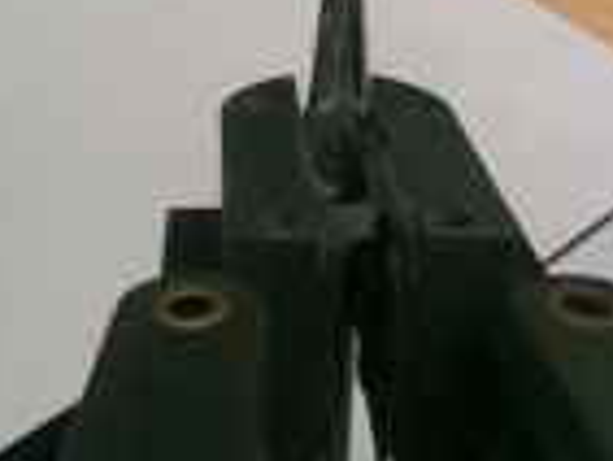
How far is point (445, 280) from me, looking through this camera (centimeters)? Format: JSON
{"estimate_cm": 7.9}
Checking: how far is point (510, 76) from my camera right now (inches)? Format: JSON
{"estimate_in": 16.4}
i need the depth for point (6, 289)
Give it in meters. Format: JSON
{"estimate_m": 0.356}
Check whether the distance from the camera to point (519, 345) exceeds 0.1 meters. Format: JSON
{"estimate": false}
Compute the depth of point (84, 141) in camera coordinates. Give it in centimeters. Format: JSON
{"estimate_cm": 40.3}
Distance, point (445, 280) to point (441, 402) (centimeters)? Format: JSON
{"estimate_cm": 1.1}
